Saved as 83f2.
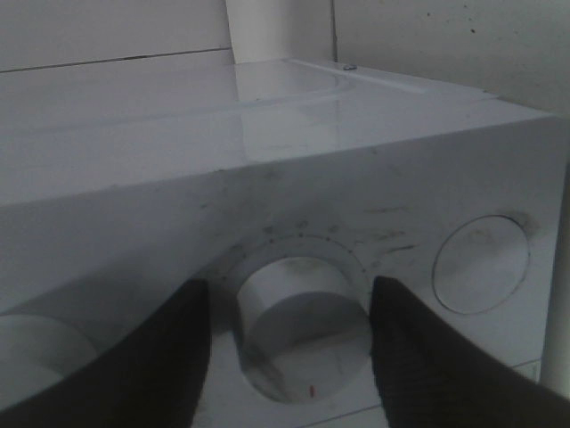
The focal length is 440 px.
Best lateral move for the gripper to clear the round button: left.
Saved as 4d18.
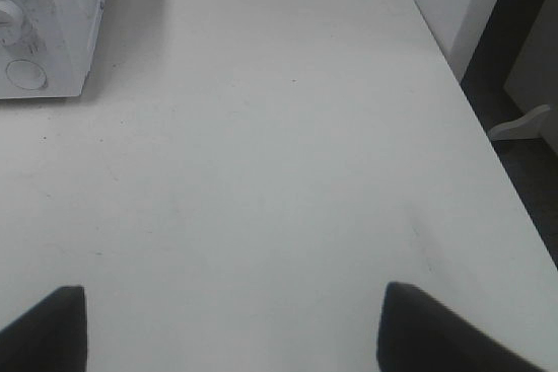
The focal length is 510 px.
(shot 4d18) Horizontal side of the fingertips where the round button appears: left
